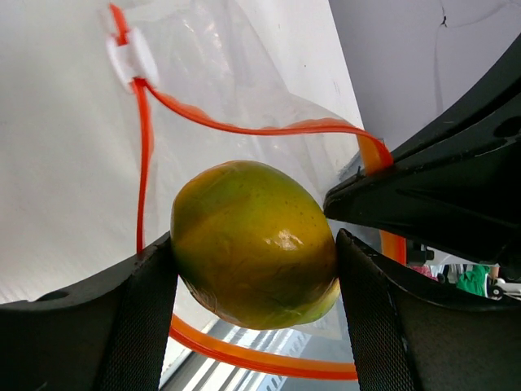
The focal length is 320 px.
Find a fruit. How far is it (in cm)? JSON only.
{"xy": [254, 244], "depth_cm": 10.7}
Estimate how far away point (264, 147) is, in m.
0.420
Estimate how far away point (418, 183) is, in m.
0.131
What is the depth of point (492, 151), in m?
0.116
